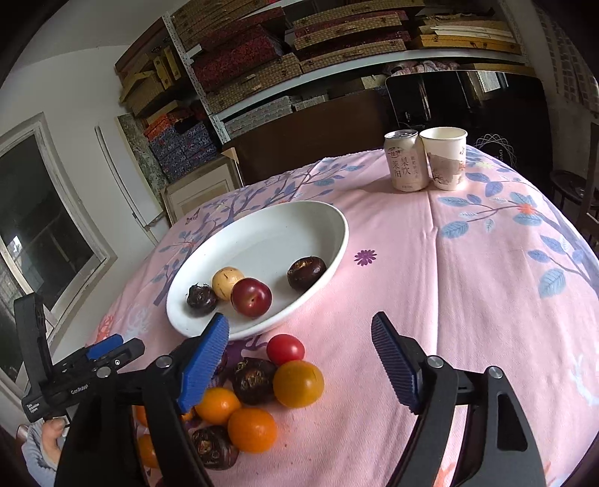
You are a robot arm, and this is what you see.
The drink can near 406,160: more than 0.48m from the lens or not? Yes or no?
no
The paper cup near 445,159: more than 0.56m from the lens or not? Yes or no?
no
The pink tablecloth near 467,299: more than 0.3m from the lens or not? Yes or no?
no
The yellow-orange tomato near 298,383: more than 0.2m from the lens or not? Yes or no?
no
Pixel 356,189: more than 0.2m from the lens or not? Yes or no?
yes
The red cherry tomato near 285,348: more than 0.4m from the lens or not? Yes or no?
no
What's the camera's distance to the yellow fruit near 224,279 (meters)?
0.255m
